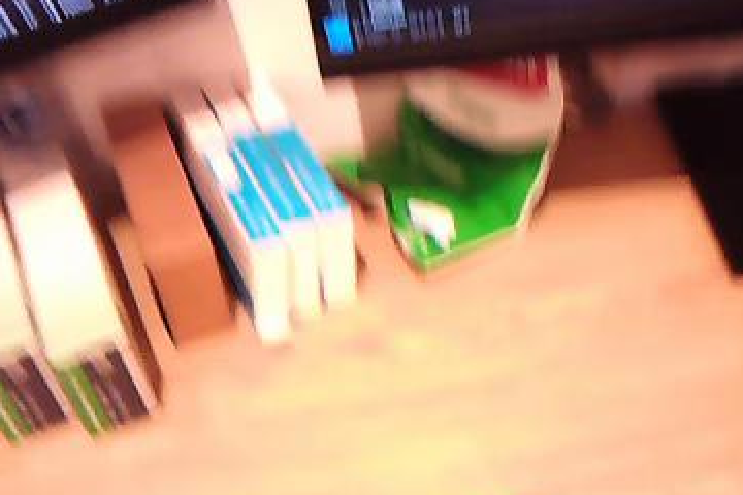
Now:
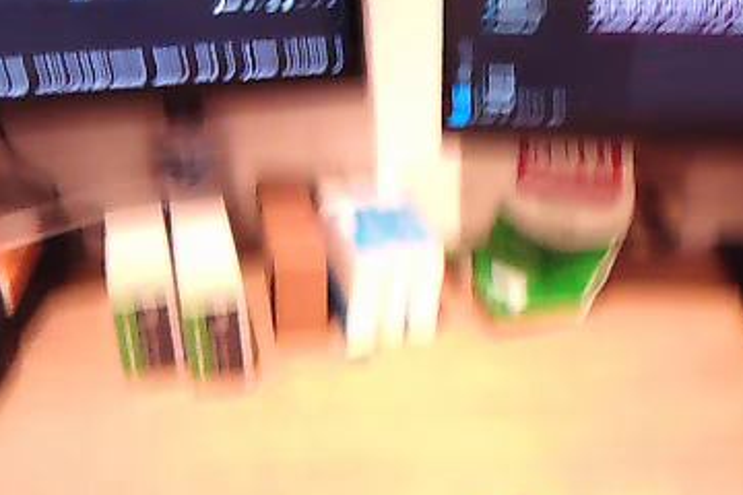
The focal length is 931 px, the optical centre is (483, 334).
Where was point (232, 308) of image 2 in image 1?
[109, 349]
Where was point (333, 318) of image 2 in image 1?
[236, 305]
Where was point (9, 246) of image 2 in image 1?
out of view
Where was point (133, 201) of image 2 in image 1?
out of view
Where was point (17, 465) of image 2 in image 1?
out of view
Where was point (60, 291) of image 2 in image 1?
out of view
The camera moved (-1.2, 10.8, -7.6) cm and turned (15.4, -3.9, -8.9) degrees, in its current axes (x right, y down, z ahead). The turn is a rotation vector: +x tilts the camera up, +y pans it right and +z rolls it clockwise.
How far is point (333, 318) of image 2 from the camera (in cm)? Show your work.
Match in image 1: (236, 305)
Lens distortion: small
With the camera's turn undone = (236, 305) rotated by (-15.4, 3.9, 8.9) degrees = (286, 523)
Parallax in y = 523 - 318 = 205 px
Pixels from centre = 523 - 334 = 189 px
Depth = (focal length × move down - pixels from centre × move ahead) / parallax = (931 × 10.8 - 189 × (-7.6)) / 205 = (10054.8 - (-1436.4)) / 205 = 11491.2 / 205 = 56.1 cm
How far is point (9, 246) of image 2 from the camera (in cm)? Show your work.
Match in image 1: out of view, so can't triangulate
Depth ≈ 53.5 cm
